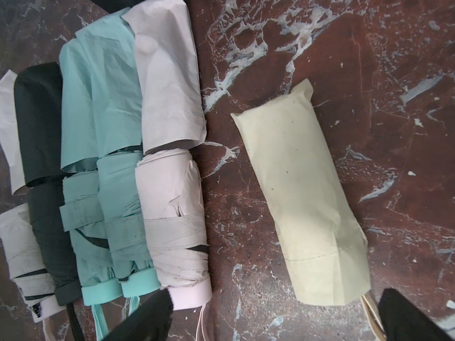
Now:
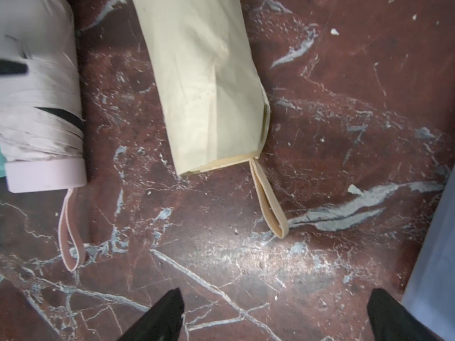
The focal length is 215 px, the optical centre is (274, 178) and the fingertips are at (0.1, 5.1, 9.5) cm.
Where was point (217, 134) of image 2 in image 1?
[342, 284]
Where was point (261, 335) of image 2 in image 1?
out of view
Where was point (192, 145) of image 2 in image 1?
[319, 288]
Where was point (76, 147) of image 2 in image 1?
[206, 269]
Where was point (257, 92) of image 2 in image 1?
[359, 236]
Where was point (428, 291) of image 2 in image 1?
out of view
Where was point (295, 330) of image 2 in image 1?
out of view
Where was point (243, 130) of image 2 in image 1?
[357, 274]
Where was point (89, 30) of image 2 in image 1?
[208, 178]
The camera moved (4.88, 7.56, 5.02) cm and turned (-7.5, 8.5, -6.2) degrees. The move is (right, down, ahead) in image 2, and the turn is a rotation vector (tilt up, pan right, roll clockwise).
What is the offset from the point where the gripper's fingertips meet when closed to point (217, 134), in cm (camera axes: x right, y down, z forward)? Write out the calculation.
Same point in image 1: (342, 284)
Lens distortion: small, but non-square pixels can throw off triangulation
Depth ≈ 11.7 cm
Right of the camera ≈ -3.1 cm
Down from the camera ≈ -2.2 cm
From the fingertips = (right, down, depth) − fingertips = (-3.1, -2.2, 11.7) − (0.1, 5.1, 9.5) = (-3.2, -7.3, 2.2) cm
Between the fingers? no
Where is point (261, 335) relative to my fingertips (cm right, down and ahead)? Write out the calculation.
Same point in image 1: out of view, so can't triangulate
Depth ≈ 16.9 cm
Right of the camera ≈ -1.0 cm
Down from the camera ≈ 11.6 cm
From the fingertips = (right, down, depth) − fingertips = (-1.0, 11.6, 16.9) − (0.1, 5.1, 9.5) = (-1.1, 6.5, 7.4) cm
Between the fingers? no
